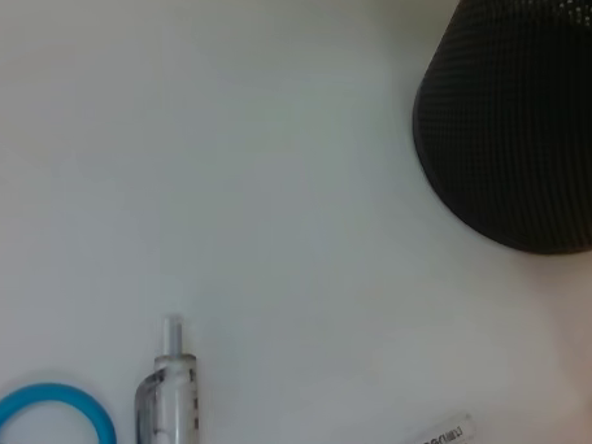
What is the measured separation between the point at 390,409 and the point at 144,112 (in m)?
0.113

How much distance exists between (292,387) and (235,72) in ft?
0.326

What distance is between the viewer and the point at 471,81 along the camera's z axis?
19.7 cm

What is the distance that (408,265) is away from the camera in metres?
0.228

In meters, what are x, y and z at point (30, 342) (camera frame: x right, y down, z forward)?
(-0.070, 0.032, 0.208)

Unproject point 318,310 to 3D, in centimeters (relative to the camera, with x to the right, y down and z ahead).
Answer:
(0.6, 2.5, 22.0)

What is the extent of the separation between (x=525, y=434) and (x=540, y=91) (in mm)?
95

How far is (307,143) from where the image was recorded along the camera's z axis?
0.239 m

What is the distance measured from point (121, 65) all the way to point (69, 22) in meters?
0.022

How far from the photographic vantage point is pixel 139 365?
0.209 m

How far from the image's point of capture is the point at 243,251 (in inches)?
8.83

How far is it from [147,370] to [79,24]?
0.111 meters

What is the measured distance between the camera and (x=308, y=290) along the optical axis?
222mm

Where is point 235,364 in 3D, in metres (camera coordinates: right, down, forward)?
(-0.016, 0.039, 0.212)

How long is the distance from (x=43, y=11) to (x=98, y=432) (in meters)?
0.130

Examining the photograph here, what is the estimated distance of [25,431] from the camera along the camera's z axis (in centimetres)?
19.9

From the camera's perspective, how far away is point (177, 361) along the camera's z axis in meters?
0.205

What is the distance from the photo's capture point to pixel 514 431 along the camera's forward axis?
212 millimetres
